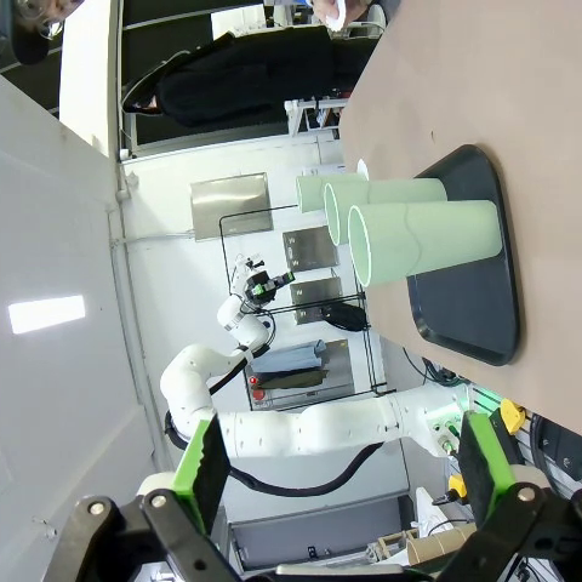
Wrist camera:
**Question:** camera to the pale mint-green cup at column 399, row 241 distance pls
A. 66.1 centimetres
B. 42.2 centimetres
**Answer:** B

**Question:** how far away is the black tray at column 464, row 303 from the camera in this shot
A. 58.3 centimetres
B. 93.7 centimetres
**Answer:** A

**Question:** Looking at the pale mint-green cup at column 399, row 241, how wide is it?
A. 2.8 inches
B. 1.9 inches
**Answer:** A

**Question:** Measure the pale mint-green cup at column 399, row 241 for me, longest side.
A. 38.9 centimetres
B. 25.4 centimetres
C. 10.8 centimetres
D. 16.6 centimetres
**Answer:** D

